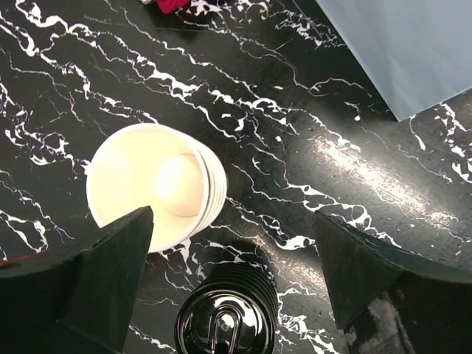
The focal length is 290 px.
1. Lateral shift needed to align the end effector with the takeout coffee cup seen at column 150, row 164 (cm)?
left by 7.7 centimeters
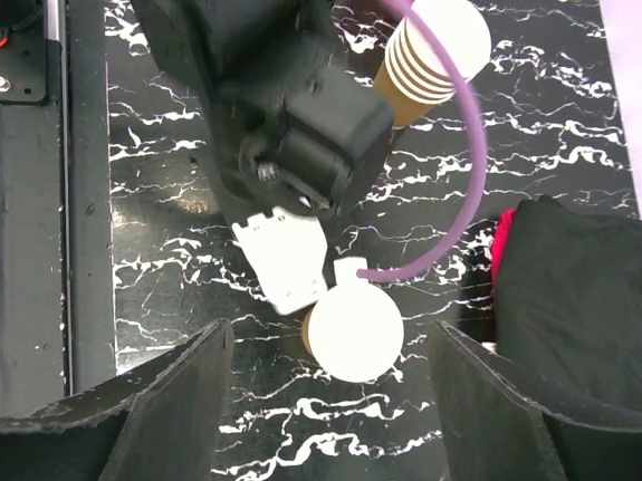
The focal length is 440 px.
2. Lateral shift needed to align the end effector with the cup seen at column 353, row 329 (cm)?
right by 2.0 centimeters
